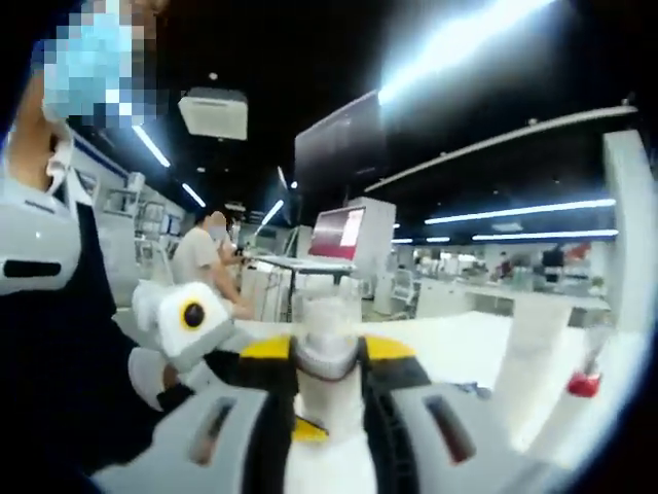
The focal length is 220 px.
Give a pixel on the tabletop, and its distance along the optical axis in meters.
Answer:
(464, 355), 0.408 meters

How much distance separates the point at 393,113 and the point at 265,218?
14.286 feet

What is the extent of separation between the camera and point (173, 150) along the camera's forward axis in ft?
10.652

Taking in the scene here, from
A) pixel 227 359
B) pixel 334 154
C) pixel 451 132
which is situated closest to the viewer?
pixel 227 359

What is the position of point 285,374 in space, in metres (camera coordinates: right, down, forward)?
(-0.017, 0.053, 0.075)

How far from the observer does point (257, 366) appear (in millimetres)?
79

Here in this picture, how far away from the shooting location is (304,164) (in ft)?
3.506

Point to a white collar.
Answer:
(62, 154)

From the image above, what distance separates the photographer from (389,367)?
7.9 cm

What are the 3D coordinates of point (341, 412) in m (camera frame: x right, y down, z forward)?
(0.009, 0.109, 0.108)

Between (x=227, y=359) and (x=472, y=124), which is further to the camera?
(x=472, y=124)

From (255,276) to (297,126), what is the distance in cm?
212.2

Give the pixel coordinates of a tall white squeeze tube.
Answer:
[529, 359]

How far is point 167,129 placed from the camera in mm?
2512

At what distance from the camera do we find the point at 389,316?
3.505m

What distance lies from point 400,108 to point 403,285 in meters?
2.669

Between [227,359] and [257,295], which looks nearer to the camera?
[227,359]

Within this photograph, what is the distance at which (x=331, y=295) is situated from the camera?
107mm

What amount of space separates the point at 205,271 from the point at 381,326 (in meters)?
1.178

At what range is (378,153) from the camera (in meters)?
0.694
